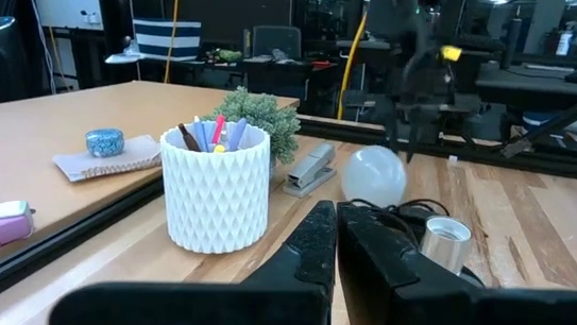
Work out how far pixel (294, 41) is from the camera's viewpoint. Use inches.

approximately 119 inches

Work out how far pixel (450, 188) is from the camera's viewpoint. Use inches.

approximately 22 inches

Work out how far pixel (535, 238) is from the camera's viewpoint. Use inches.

approximately 17 inches

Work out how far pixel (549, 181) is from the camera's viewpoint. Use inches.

approximately 24 inches

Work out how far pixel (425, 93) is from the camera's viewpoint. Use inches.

approximately 17 inches

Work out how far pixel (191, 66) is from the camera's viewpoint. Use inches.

approximately 90 inches

